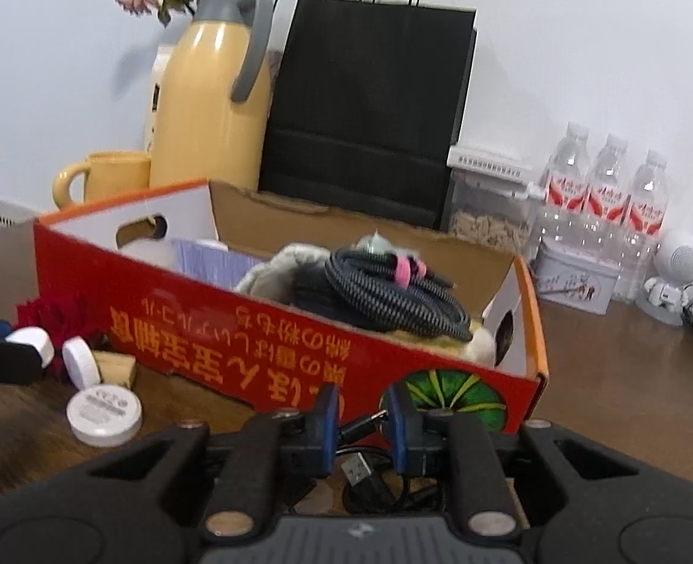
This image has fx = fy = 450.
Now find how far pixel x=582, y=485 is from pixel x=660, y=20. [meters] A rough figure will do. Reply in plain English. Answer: Straight-line distance, pixel x=660, y=20 to pixel x=582, y=485: 0.73 meters.
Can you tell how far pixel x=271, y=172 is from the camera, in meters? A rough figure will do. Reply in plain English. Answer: The estimated depth of pixel x=271, y=172 from the camera is 0.61 meters.
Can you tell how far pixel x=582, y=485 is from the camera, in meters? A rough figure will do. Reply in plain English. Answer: Looking through the camera, pixel x=582, y=485 is about 0.06 meters away.
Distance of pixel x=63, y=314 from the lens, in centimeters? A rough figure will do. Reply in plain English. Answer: Pixel x=63, y=314 appears at a camera distance of 23 centimeters.
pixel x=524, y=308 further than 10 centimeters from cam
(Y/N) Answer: Y
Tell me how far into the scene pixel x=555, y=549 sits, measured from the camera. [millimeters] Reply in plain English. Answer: Relative to the camera, pixel x=555, y=549 sits at a depth of 47 millimeters.
